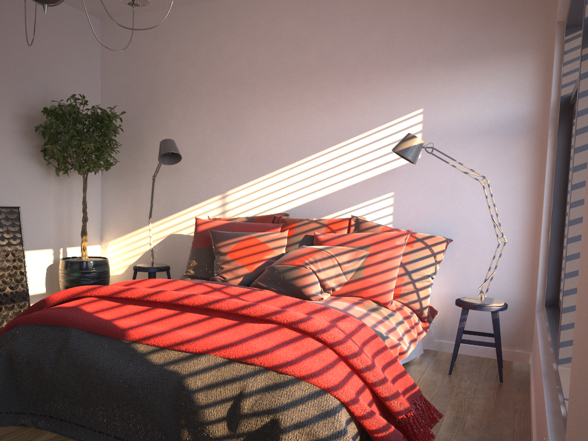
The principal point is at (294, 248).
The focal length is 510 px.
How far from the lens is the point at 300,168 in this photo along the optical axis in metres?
4.36

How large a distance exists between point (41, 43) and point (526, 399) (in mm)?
4809

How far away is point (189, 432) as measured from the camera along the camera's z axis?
2.12 metres

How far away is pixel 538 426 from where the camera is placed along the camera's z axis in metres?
2.18

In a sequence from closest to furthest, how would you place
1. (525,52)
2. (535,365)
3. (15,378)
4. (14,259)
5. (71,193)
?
(15,378)
(535,365)
(525,52)
(14,259)
(71,193)

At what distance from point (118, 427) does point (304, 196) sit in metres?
2.58

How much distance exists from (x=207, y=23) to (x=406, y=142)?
94.8 inches

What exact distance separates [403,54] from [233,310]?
104 inches

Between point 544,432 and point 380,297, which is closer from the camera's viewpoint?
point 544,432

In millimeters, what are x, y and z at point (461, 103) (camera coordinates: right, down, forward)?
(1248, -1079, 3789)

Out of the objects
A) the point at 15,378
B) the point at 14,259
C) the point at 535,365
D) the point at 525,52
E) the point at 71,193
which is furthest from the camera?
the point at 71,193

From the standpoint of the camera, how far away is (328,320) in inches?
97.2

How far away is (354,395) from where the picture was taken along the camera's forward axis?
197 cm

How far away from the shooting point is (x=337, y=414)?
6.20 feet

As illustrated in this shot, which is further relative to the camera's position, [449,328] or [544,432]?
[449,328]

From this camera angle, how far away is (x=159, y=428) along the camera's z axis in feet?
7.13

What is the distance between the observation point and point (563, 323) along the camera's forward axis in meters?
2.06

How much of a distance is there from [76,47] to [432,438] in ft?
15.6

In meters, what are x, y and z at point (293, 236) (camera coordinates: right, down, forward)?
(0.00, -0.09, 3.99)

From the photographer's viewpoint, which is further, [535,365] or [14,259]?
[14,259]

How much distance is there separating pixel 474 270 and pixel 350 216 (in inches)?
41.6

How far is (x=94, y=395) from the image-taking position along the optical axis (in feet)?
7.57

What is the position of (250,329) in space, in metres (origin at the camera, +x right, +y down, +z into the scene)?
(-0.20, 0.36, 2.28)
